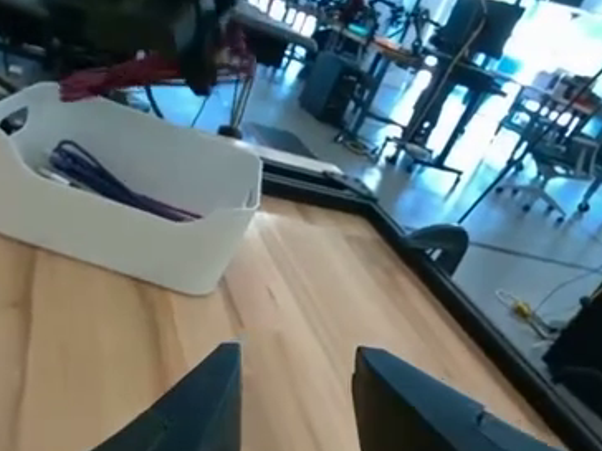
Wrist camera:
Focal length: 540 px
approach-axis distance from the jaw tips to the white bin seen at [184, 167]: 38.5 cm
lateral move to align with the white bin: 7.2 cm left
